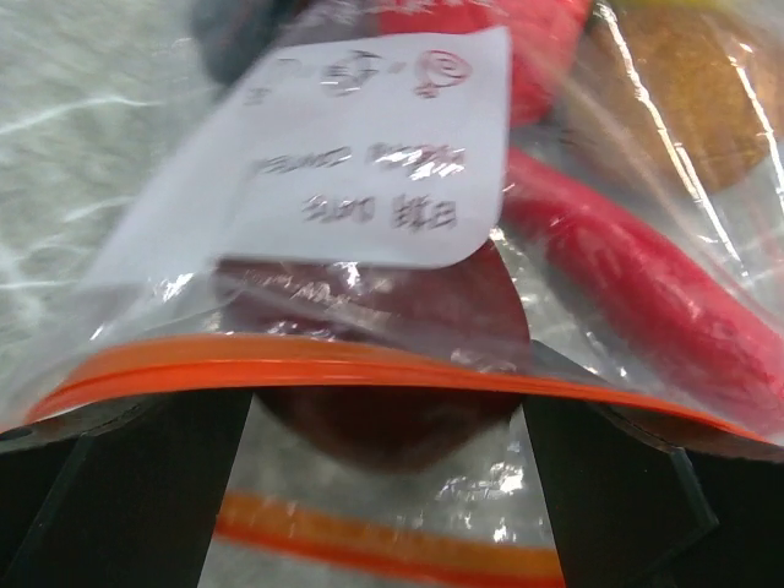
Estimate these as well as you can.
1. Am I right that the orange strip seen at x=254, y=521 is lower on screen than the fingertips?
yes
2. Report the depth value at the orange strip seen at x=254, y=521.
161 mm
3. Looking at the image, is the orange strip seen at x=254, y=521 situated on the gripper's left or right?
left
